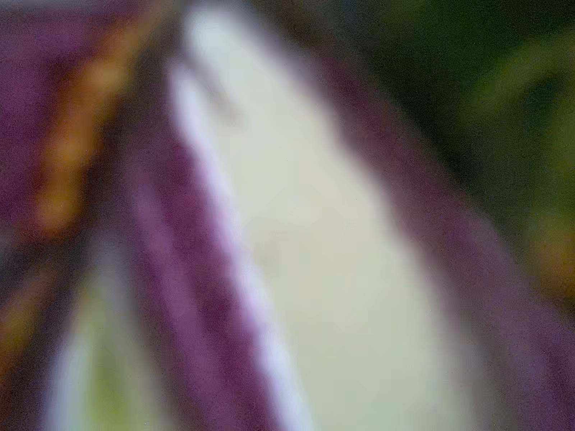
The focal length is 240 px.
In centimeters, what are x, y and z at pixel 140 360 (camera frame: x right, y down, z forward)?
(-3.5, 3.2, 5.6)

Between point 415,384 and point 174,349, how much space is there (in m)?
0.059

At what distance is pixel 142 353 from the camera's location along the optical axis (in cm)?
5.7

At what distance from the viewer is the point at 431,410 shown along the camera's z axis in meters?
0.059

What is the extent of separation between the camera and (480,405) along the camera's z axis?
0.204 ft

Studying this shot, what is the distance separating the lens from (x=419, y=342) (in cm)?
6.3

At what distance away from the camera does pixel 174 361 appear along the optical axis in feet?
0.187

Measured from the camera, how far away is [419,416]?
5.9cm

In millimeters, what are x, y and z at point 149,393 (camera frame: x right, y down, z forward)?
(-32, 39, 55)

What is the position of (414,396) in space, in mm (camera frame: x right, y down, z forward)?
(30, 41, 60)

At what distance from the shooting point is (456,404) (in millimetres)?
60

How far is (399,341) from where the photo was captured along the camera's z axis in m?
0.063

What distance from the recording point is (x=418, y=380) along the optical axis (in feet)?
0.199
